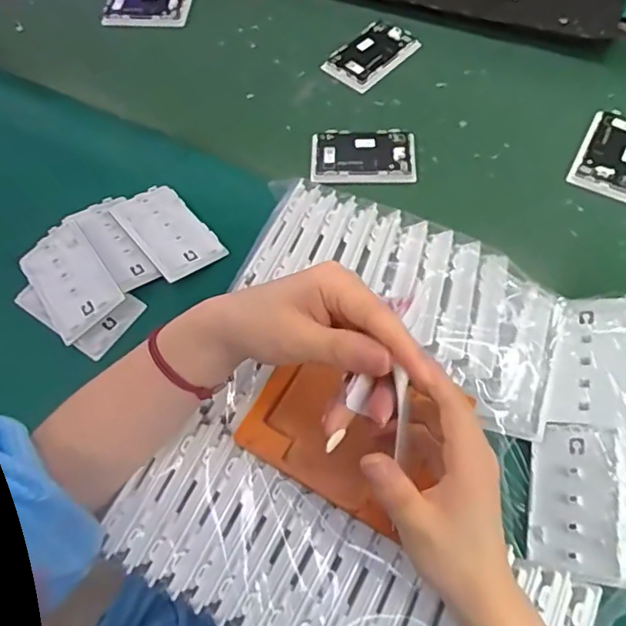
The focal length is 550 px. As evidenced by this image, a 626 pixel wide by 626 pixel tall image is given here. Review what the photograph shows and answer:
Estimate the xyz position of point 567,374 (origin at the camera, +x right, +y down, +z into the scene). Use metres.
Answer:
(0.197, 0.047, 0.424)

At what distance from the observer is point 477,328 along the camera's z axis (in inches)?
16.52

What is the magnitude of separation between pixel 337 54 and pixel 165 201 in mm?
267

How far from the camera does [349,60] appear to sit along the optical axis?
1.986 feet

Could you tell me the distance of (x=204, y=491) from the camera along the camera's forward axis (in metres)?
0.359

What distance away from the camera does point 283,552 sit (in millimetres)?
345

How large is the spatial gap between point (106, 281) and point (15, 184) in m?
0.240

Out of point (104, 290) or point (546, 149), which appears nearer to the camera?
point (104, 290)

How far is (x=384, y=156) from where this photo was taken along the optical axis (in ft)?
1.800

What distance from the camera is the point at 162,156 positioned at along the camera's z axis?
0.539m

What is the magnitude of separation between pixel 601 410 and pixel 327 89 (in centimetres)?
42.5

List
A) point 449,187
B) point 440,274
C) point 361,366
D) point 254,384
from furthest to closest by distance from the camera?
point 449,187, point 440,274, point 254,384, point 361,366

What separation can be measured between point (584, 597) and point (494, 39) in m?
0.562

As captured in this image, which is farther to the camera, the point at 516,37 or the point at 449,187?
the point at 516,37

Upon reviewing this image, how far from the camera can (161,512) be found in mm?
353

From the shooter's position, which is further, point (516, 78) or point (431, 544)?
point (516, 78)

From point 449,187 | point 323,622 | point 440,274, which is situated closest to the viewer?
point 323,622

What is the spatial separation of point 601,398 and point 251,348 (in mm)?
276

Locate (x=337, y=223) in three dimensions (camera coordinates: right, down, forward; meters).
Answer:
(0.021, -0.074, 0.453)

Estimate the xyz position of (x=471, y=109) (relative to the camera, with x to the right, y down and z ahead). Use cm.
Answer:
(16.9, -21.8, 58.6)

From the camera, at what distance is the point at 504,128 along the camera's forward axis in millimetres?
574

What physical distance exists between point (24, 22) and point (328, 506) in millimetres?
602

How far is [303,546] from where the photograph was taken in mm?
345
